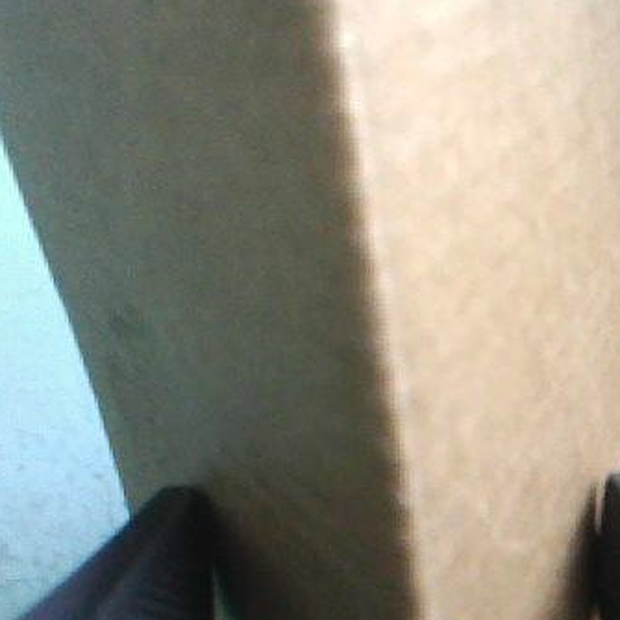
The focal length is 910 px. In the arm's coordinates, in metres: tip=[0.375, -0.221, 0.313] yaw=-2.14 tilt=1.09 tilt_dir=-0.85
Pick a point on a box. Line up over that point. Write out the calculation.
Box: at (424, 278)
Going straight down, the gripper lands at: (410, 546)
Offset right in the image ≈ -0.025 m
Offset up in the image ≈ 0.000 m
Image right, in the arm's axes = (cos(yaw), sin(yaw)) = (cos(-2.14), sin(-2.14)) = (-0.539, -0.842)
Image up, in the arm's axes = (-sin(yaw), cos(yaw)) = (0.842, -0.539)
Move = offset right * image right + offset up * image up = -0.025 * (-0.539, -0.842) + 0.000 * (0.842, -0.539) = (0.013, 0.021) m
Target = tip + move = (0.375, -0.221) + (0.013, 0.021) = (0.388, -0.200) m
Length of the move = sqrt(0.013^2 + 0.021^2) = 0.025 m
Lined up to begin with (within 0.02 m)? 0.025 >= 0.02, so no
